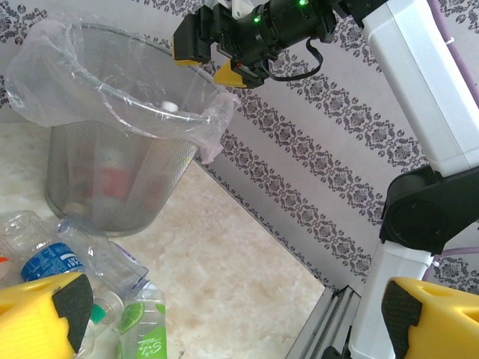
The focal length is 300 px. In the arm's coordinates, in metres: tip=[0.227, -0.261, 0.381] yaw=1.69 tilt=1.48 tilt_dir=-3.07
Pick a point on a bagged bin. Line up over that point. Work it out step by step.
Bagged bin: pixel (108, 89)
Where the gripper would land: below the picture
Offset right in the picture ≈ -0.126 m
Offset up in the picture ≈ 0.282 m
Picture right, in the arm's axes = (cos(yaw), sin(yaw)) = (cos(1.69), sin(1.69)) = (-0.119, 0.993)
Picture up, in the arm's axes = (-sin(yaw), cos(yaw)) = (-0.993, -0.119)
Move = offset right × picture right + offset up × picture up = -0.126 × (-0.119, 0.993) + 0.282 × (-0.993, -0.119) = (-0.265, -0.159) m
New position = tip + move = (0.227, -0.261) + (-0.265, -0.159) = (-0.038, -0.420) m
Distance to move = √((-0.265)² + (-0.159)²) = 0.309 m
Lined up before moving (within 0.02 m)? 0.309 ≥ 0.02, so no
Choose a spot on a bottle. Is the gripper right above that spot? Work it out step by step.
Bottle: pixel (142, 328)
Where the gripper would land: below the picture
Offset right in the picture ≈ 0.029 m
Offset up in the picture ≈ 0.155 m
Picture right, in the arm's axes = (cos(yaw), sin(yaw)) = (cos(1.69), sin(1.69)) = (-0.119, 0.993)
Picture up, in the arm's axes = (-sin(yaw), cos(yaw)) = (-0.993, -0.119)
Move = offset right × picture right + offset up × picture up = 0.029 × (-0.119, 0.993) + 0.155 × (-0.993, -0.119) = (-0.157, 0.010) m
New position = tip + move = (0.227, -0.261) + (-0.157, 0.010) = (0.070, -0.251) m
Distance to move = √((-0.157)² + 0.010²) = 0.157 m
Lined up (within 0.02 m)? 0.157 ≥ 0.02, so no
